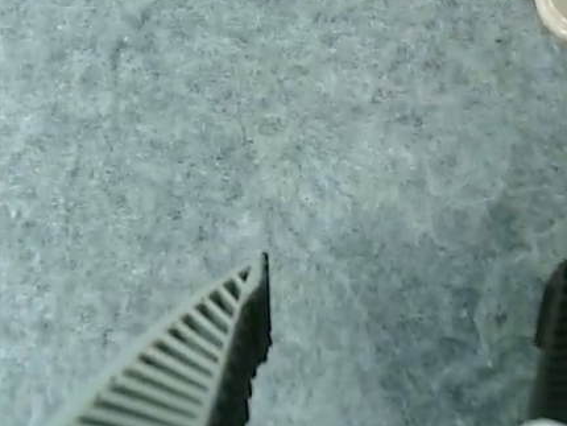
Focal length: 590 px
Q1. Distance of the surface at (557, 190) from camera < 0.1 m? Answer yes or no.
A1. no

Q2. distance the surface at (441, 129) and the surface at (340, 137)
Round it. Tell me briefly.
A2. ~0.04 m

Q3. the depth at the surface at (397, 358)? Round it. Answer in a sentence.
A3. The surface at (397, 358) sits about 0.20 m away.

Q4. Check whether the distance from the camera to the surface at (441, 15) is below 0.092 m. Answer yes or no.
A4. no

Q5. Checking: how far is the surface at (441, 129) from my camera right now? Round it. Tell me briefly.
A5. Looks like 0.22 m.

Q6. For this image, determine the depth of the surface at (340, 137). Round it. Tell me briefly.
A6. Roughly 0.22 m.

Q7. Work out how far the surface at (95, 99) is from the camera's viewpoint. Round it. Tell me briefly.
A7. About 0.23 m from the camera.

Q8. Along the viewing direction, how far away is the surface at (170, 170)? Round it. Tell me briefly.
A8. Estimated at 0.22 m.

